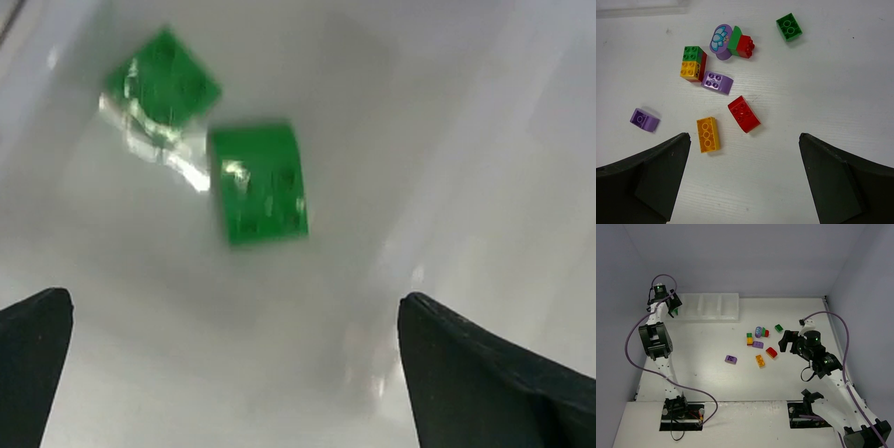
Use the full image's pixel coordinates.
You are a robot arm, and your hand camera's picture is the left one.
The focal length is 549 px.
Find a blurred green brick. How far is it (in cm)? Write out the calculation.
Location: (259, 184)
Edge pixels: (249, 125), (263, 241)
Apparent size = √((263 − 249)² + (241 − 125)²) = 117 px
True size ≈ 4.7 cm
Distance from the camera = focal length × true size ÷ apparent size = 549 × 4.7 ÷ 117 = 22.1 cm
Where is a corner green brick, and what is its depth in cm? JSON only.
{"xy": [161, 76], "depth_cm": 20.1}
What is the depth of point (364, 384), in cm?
24.0
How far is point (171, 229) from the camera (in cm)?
22.1
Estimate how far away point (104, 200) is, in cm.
21.6
